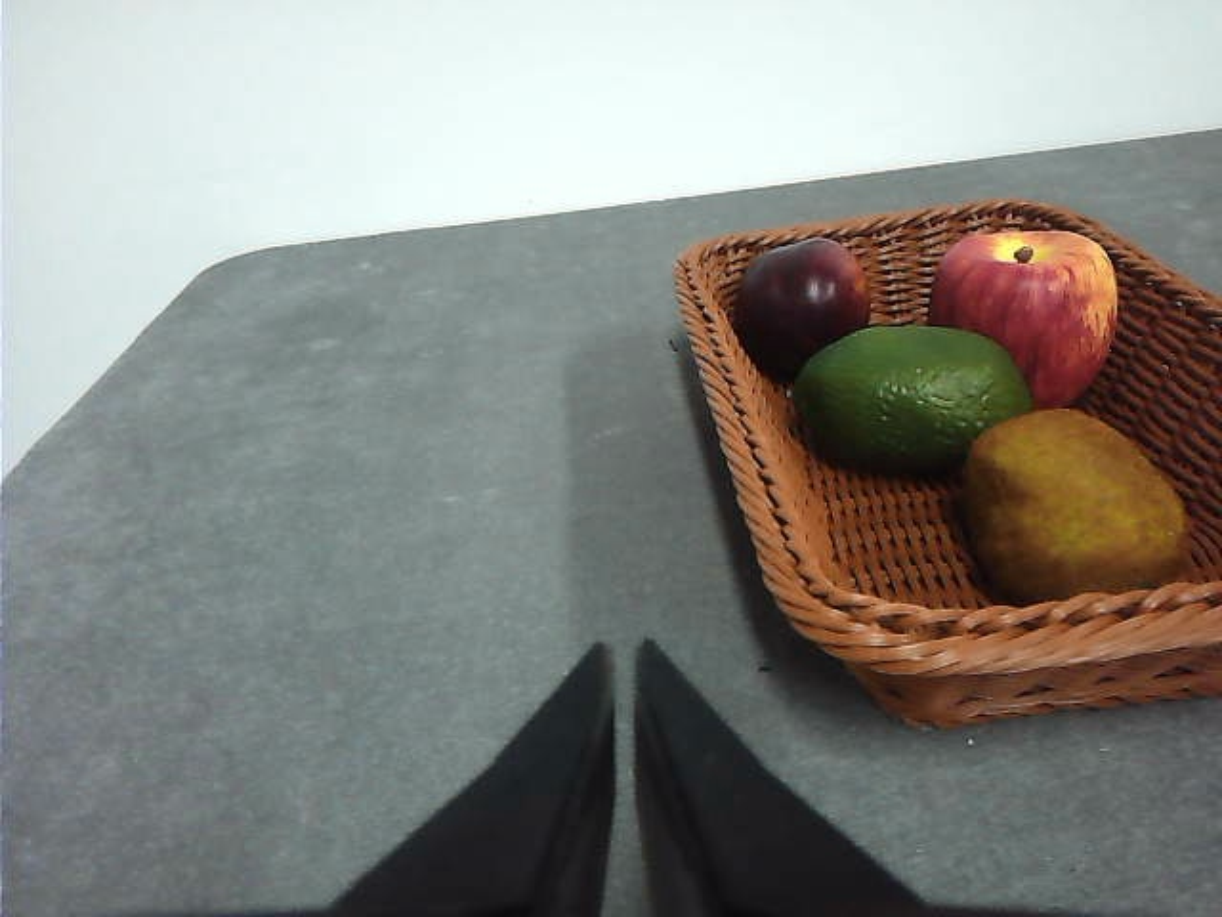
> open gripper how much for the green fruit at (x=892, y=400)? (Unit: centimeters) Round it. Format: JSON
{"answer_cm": 6}
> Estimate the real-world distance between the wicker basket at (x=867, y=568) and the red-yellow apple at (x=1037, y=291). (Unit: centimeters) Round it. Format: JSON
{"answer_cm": 13}
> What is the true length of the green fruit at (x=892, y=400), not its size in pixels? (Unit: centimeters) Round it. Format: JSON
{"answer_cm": 8}
